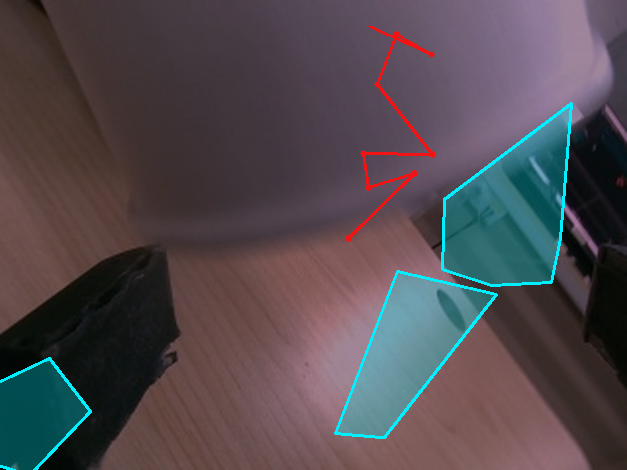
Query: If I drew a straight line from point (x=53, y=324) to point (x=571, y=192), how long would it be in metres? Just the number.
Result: 1.970
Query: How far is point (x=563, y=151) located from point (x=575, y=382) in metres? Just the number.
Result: 0.896
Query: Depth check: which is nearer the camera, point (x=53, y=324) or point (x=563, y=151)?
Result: point (x=53, y=324)
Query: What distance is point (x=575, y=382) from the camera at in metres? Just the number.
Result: 1.472
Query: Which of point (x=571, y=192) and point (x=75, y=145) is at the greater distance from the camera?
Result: point (x=571, y=192)
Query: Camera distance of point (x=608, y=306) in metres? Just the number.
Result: 0.079
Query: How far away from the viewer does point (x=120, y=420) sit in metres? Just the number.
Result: 0.070
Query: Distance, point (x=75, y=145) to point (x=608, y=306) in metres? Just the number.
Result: 0.200
